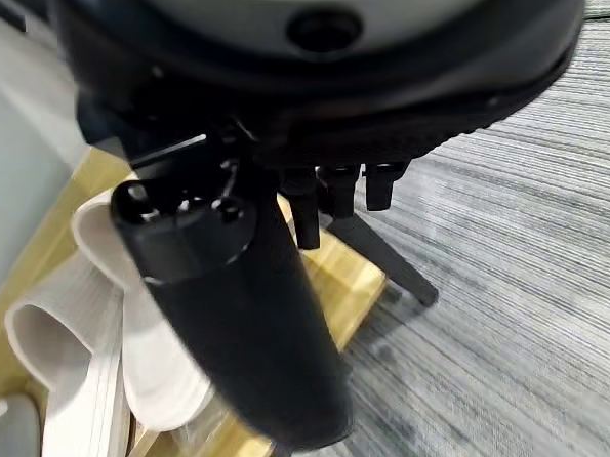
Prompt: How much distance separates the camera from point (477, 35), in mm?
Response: 46 mm or so.

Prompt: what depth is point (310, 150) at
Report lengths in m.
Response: 0.064 m, roughly.

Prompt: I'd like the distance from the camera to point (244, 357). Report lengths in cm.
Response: It's roughly 7.7 cm from the lens.

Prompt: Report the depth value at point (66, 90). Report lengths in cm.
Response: 31.7 cm.

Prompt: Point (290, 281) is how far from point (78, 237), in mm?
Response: About 239 mm.

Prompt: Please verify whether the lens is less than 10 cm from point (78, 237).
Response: No

